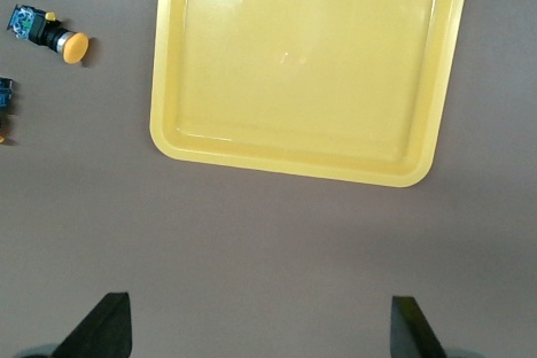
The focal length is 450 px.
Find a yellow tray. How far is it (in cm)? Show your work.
Pixel: (305, 47)
Edge pixels: (156, 35), (449, 73)
Apparent size = sqrt((449 - 156)^2 + (73 - 35)^2) = 295 px
Real size ≈ 33.5 cm
Distance from the camera = focal length * real size / apparent size = 450 * 33.5 / 295 = 51.1 cm
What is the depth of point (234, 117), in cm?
54.1
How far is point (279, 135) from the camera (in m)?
0.545
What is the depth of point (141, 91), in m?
0.538
